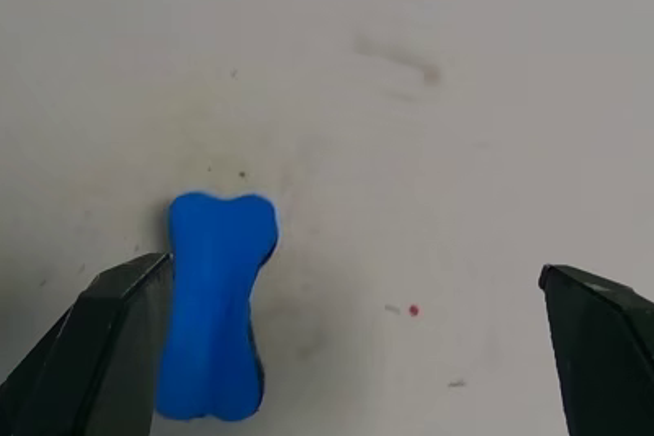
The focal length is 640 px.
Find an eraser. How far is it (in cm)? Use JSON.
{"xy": [216, 307], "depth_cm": 17.9}
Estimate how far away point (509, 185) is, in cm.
20.6
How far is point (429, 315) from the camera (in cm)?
19.1
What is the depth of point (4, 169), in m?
0.213
